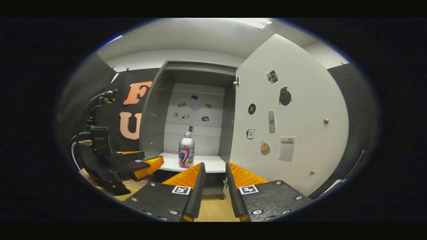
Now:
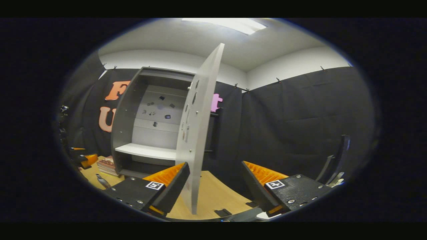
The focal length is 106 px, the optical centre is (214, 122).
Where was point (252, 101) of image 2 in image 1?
hidden
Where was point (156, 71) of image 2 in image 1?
[187, 65]
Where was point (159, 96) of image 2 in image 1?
[191, 96]
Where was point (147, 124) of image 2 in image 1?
[182, 129]
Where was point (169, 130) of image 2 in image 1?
[209, 134]
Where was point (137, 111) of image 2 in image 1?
[167, 115]
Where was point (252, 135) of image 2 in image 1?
hidden
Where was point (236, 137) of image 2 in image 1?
hidden
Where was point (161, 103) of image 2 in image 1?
[195, 103]
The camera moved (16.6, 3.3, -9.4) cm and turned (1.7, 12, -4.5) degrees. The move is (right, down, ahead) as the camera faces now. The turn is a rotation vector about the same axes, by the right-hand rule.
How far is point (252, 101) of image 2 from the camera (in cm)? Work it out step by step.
Match in image 1: hidden, so can't triangulate
Depth ≈ 123.0 cm
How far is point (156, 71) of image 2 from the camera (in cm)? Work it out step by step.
Match in image 1: (187, 65)
Lens distortion: too large to triangulate
Depth ≈ 55.2 cm
